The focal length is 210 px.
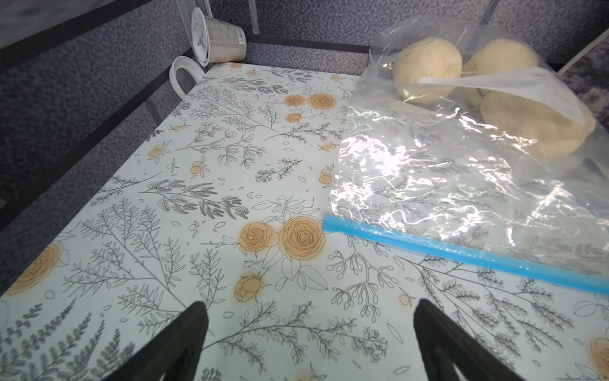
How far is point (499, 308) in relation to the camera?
0.156 m

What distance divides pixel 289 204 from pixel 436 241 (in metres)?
0.133

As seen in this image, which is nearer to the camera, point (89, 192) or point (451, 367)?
point (451, 367)

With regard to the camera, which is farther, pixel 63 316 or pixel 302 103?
pixel 302 103

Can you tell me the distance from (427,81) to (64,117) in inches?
15.00

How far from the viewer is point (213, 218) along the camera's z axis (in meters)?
0.198

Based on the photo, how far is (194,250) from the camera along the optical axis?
0.179 metres

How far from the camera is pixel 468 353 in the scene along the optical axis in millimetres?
66

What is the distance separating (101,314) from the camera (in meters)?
0.151

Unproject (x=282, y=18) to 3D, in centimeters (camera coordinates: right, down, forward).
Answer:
(-4.2, -26.1, 35.0)

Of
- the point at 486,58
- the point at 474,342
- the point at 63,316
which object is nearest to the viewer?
the point at 474,342

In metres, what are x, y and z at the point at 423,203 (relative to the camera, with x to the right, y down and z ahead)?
(0.102, 0.012, 0.189)

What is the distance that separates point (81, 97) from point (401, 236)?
0.345 meters

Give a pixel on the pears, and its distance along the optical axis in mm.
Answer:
(427, 65), 258 mm

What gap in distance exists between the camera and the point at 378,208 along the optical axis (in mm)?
190

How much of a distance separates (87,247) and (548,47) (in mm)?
618

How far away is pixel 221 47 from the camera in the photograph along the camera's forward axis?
0.343m

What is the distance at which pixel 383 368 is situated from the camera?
0.446 feet

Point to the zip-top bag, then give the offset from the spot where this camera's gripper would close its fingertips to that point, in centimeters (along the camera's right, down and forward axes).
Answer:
(427, 171), offset (10.3, -6.5, 8.9)
